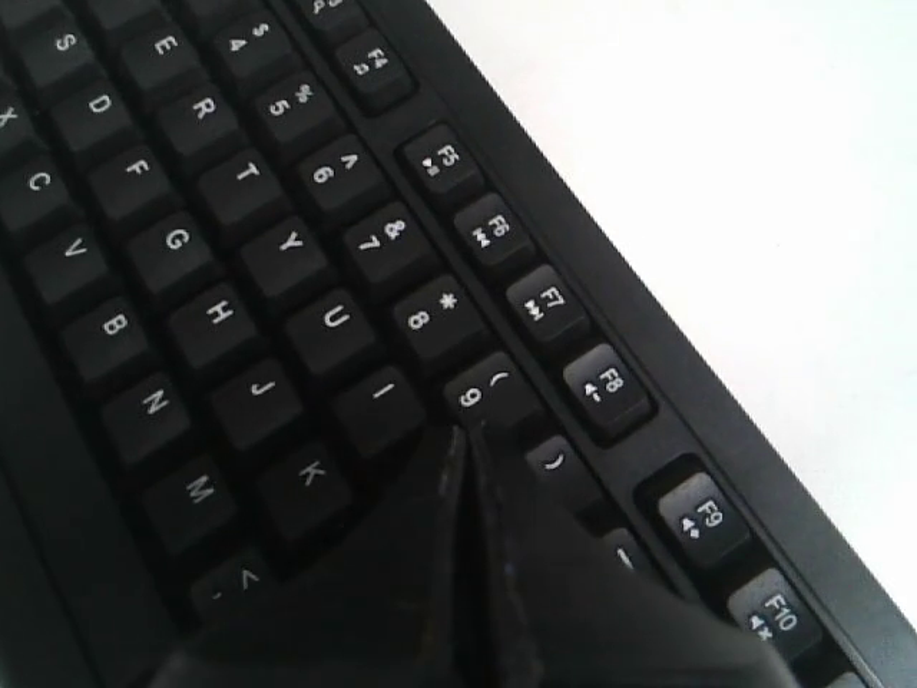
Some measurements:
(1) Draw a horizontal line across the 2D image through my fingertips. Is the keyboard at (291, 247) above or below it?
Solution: In the 2D image, the keyboard at (291, 247) is above the fingertips.
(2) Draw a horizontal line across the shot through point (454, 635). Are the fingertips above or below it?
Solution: In the shot, the fingertips are above point (454, 635).
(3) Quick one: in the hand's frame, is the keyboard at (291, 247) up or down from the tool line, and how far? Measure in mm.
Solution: You'd move 36mm up.
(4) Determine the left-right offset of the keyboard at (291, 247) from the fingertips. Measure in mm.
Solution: 35mm to the left, roughly.
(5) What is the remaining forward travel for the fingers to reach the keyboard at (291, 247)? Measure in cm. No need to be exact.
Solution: Estimated 4cm.
